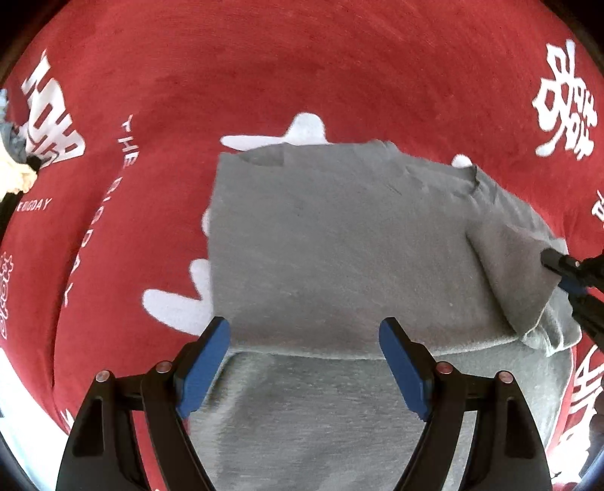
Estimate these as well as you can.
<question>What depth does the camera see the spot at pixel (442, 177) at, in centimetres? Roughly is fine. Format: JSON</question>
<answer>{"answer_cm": 21}</answer>
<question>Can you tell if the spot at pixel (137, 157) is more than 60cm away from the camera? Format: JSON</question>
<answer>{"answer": false}</answer>
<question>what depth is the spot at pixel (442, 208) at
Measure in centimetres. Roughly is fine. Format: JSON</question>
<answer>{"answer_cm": 19}</answer>
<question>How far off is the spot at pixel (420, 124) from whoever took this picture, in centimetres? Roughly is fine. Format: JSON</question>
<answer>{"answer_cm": 20}</answer>
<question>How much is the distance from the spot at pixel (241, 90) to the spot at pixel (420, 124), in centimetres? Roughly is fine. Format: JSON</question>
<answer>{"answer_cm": 19}</answer>
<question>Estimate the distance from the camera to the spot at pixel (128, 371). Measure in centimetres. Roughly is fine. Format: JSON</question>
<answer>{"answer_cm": 14}</answer>
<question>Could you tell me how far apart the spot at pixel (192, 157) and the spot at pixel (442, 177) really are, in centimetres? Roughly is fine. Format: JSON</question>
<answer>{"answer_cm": 28}</answer>
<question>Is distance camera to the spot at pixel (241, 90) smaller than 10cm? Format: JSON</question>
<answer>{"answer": false}</answer>
